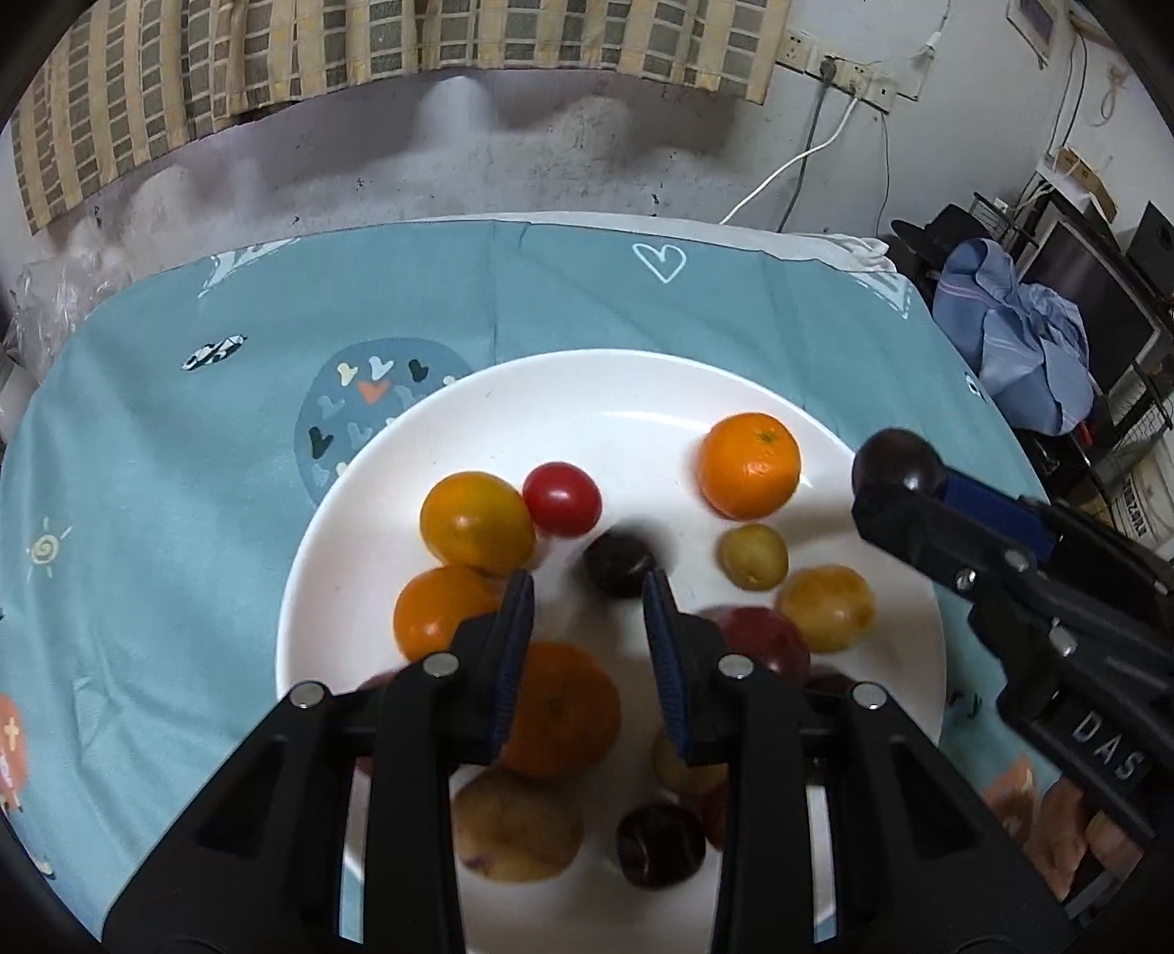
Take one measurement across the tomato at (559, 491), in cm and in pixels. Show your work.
Physical size ≈ 3.0 cm
Endpoints: (545, 464), (581, 535)
Size in pixels = √((581 - 545)² + (535 - 464)²) = 80 px
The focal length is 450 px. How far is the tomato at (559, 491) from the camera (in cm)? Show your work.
Depth = focal length · physical size / size in pixels = 450 · 3.0 / 80 = 16.9 cm
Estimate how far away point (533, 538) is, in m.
0.16
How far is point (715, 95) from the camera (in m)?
0.59
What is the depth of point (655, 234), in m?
0.33
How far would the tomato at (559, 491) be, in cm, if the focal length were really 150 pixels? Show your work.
Depth = focal length · physical size / size in pixels = 150 · 3.0 / 80 = 5.6 cm
